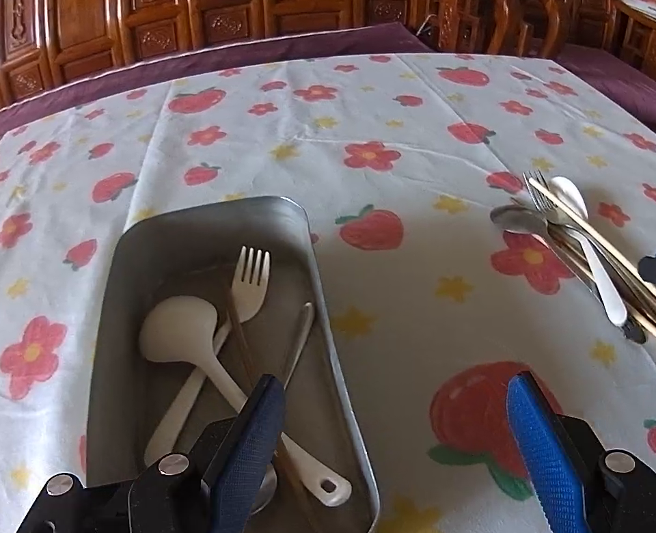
From where this photo was taken, how far away is the point at <116, 70>?
Answer: About 104.0cm from the camera.
Camera distance of the point at <627, 202>?
Answer: 34.0cm from the camera.
what depth is the point at <561, 126> at
Answer: It's 45.3cm away.
Is it the case that the point at <428, 231> lies farther from the camera than the point at <387, 480>?
Answer: Yes
In this picture, how far from the camera is the point at <46, 158>?
Answer: Its depth is about 45.4cm.
i need the depth for the point at <441, 119>
Answer: Estimated at 45.1cm.
